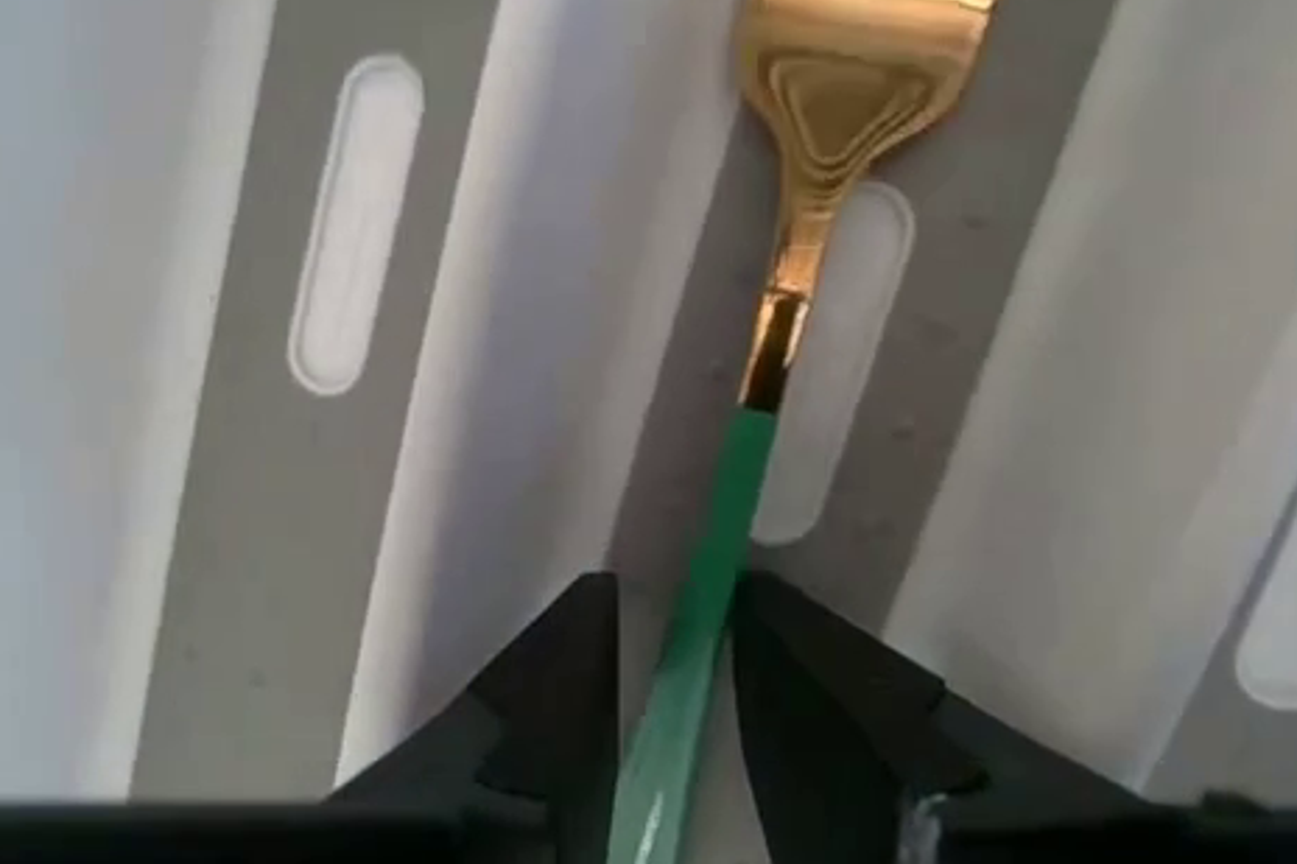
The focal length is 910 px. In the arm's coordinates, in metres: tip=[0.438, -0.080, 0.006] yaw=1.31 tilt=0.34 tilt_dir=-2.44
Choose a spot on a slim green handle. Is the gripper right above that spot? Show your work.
Slim green handle: at (719, 527)
Going straight down, the gripper lands at: (685, 611)
Offset right in the image ≈ 0.005 m
Offset up in the image ≈ 0.013 m
Image right, in the arm's axes = (cos(yaw), sin(yaw)) = (cos(1.31), sin(1.31)) = (0.258, 0.966)
Image up, in the arm's axes = (-sin(yaw), cos(yaw)) = (-0.966, 0.258)
Move = offset right · image right + offset up · image up = 0.005 · (0.258, 0.966) + 0.013 · (-0.966, 0.258) = (-0.011, 0.008) m
New position = tip + move = (0.438, -0.080) + (-0.011, 0.008) = (0.427, -0.072) m
Length of the move = √((-0.011)² + 0.008²) = 0.014 m
Lined up (within 0.02 m)? 0.014 < 0.02, so yes
